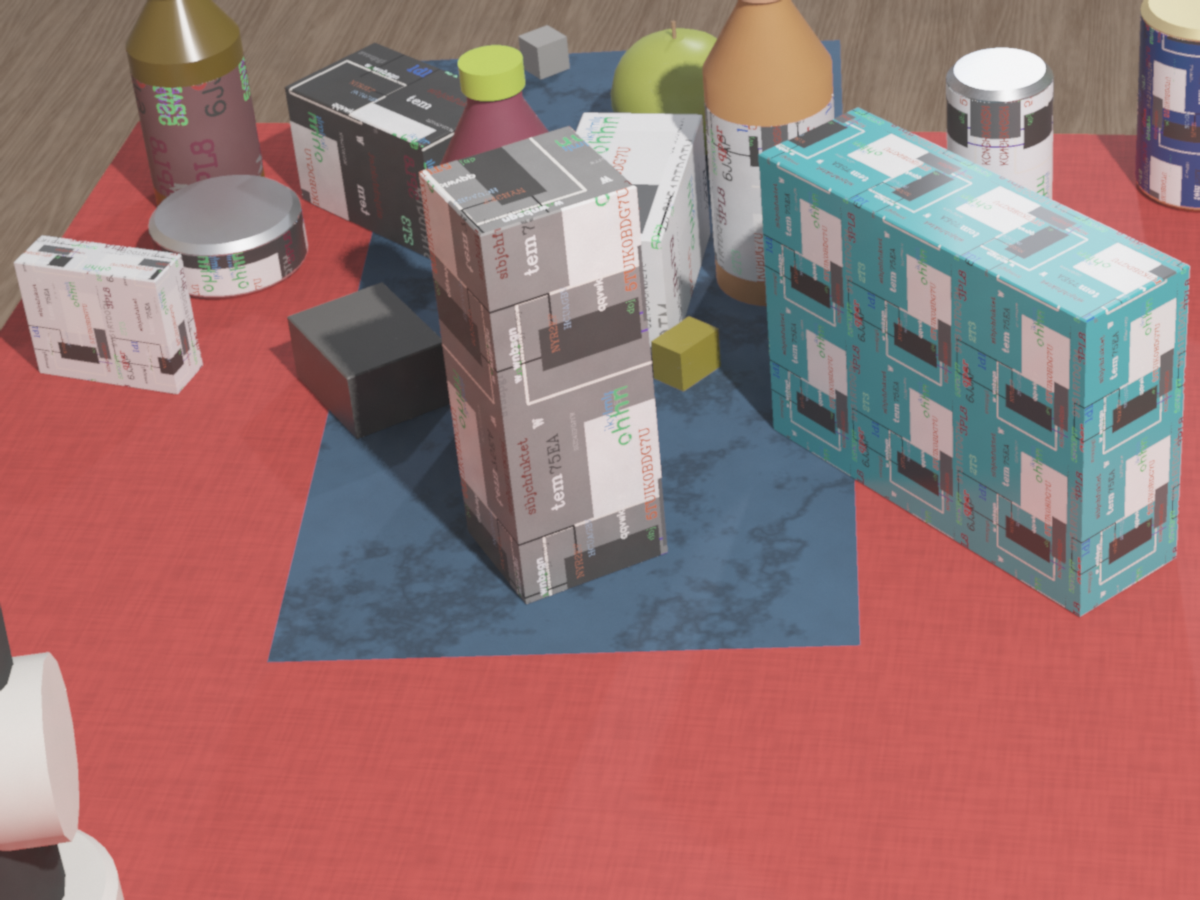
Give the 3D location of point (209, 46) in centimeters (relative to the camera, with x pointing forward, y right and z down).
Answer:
(152.7, -21.7, -22.5)

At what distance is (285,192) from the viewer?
1530 millimetres

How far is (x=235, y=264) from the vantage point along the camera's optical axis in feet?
4.897

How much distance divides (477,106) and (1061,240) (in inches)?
10.93

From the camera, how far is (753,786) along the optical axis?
1147mm

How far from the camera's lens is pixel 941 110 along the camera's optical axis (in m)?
3.105

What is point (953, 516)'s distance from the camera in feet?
4.153

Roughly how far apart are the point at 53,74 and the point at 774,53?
2145 millimetres

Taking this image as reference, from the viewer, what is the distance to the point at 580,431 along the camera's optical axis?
48.20 inches

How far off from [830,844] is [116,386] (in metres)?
0.517

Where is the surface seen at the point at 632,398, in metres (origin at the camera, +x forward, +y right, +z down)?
(1.228, 0.015, -0.023)

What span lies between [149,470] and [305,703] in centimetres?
21.3

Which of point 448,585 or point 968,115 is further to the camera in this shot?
point 968,115

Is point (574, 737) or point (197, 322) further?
point (197, 322)

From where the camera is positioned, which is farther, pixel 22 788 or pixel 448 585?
pixel 448 585

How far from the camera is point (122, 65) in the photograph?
3374 millimetres

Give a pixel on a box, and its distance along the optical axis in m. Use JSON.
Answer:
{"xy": [369, 359], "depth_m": 1.374}

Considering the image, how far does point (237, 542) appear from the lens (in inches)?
51.99
